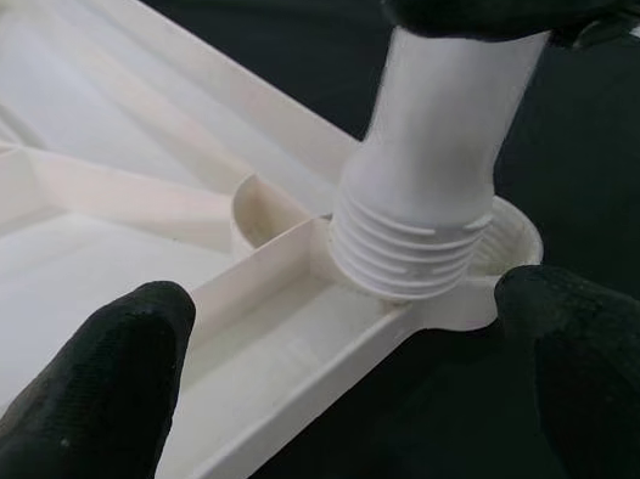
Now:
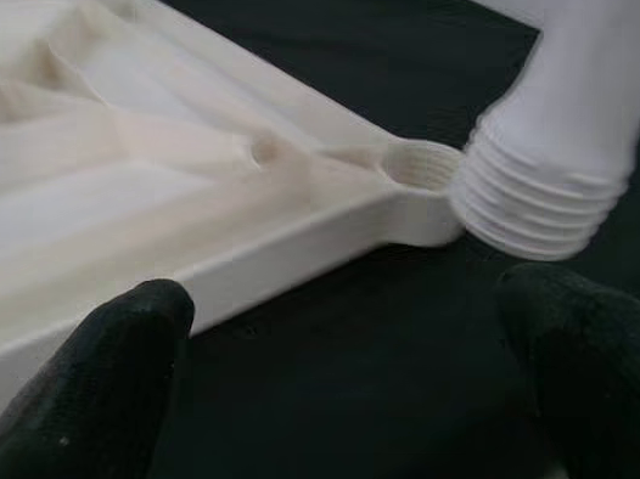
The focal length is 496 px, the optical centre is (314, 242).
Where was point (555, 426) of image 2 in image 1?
on the gripper
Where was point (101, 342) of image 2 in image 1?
on the gripper
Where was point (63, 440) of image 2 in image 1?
on the gripper
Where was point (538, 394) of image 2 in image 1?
on the gripper
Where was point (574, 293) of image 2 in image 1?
on the gripper
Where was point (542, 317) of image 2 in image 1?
on the gripper
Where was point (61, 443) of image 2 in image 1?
on the gripper
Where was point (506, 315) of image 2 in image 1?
on the gripper
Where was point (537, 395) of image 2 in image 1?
on the gripper
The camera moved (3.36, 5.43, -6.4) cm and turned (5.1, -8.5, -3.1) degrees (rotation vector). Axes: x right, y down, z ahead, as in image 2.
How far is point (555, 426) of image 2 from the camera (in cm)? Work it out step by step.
In image 1: it moves with the camera, so can't triangulate
Estimated depth ≈ 8.0 cm
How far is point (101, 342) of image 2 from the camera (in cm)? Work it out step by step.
In image 1: it moves with the camera, so can't triangulate
Estimated depth ≈ 7.1 cm
